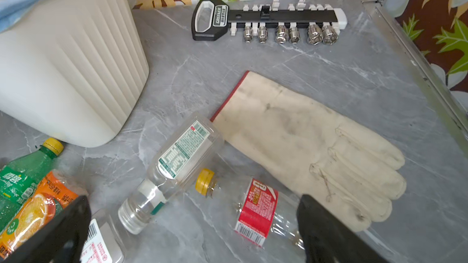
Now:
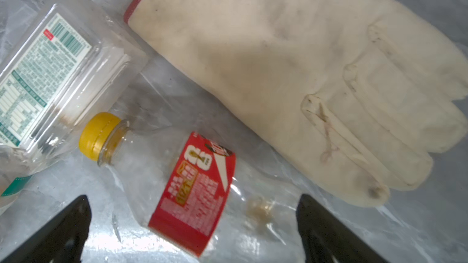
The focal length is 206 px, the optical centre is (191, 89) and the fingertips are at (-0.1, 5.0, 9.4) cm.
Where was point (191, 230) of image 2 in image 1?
[261, 216]
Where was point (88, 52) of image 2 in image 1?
[208, 135]
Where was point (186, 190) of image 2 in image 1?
[257, 198]
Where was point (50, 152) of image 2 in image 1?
[182, 186]
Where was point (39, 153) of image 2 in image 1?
[179, 185]
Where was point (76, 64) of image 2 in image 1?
[203, 140]
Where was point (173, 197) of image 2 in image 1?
[251, 200]
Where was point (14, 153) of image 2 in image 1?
[170, 182]
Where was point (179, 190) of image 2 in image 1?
[254, 197]
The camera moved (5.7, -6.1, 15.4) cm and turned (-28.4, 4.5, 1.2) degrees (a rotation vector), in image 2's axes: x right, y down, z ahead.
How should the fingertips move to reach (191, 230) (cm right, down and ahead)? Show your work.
Match in image 1: (261, 216)
Lens distortion: small
Corrected for the turn = (261, 216) rotated by (28.4, -4.5, -1.2) degrees = (236, 98)
Parallax in y = 98 − 230 = -132 px
Pixels from centre = 98 − 89 = 9 px
Depth = (focal length × move down − pixels from centre × move ahead) ÷ parallax = (206 × (-6.1) − 9 × 15.4) ÷ (-132) = (-1256.6 − 138.6) ÷ (-132) = -1395.2 ÷ (-132) = 10.6 cm
Right of the camera ≈ 0.0 cm
Down from the camera ≈ 6.8 cm
From the fingertips = (right, down, depth) − fingertips = (0.0, 6.8, 10.6) − (-0.1, 5.0, 9.4) = (0.1, 1.8, 1.2) cm
Between the fingers? no
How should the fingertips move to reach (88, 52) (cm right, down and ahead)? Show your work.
Match in image 1: (208, 135)
Lens distortion: small
Corrected for the turn = (208, 135) rotated by (28.4, -4.5, -1.2) degrees = (191, 30)
Parallax in x = 191 − 88 = 103 px
Pixels from centre = 191 − 191 = 0 px
Depth = (focal length × move right − pixels from centre × move ahead) ÷ parallax = (206 × 5.7 − 0 × 15.4) ÷ 103 = (1174.2 − 0) ÷ 103 = 1174.2 ÷ 103 = 11.4 cm
Right of the camera = (x − centre x) × depth ÷ focal length = (88 − 191) × 11.4 ÷ 206 = -5.7 cm
Down from the camera = (y − centre y) × depth ÷ focal length = (52 − 89) × 11.4 ÷ 206 = -2.0 cm
From the fingertips = (right, down, depth) − fingertips = (-5.7, -2.0, 11.4) − (-0.1, 5.0, 9.4) = (-5.6, -7.0, 2.0) cm
Between the fingers? no
